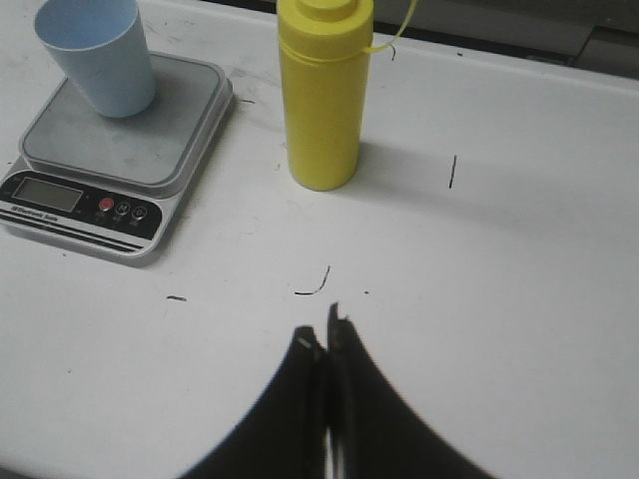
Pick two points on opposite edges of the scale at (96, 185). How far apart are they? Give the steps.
True span: about 14.7 cm
Edge pixels: (38, 115), (191, 183)
Span in pixels = sqrt((191 - 38)^2 + (183 - 115)^2) = 167 px
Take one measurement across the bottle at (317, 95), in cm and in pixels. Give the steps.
True span: about 5.8 cm
Edge pixels: (283, 95), (364, 95)
Span in pixels = 364 - 283 = 81 px
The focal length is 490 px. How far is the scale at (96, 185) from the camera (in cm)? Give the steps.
Depth = focal length * true span / span in pixels = 490 * 14.7 / 167 = 43.1 cm
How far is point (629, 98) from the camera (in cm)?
49.6
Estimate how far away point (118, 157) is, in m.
0.41
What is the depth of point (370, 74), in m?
0.51
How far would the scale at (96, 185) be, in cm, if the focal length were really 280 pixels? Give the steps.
Depth = focal length * true span / span in pixels = 280 * 14.7 / 167 = 24.6 cm
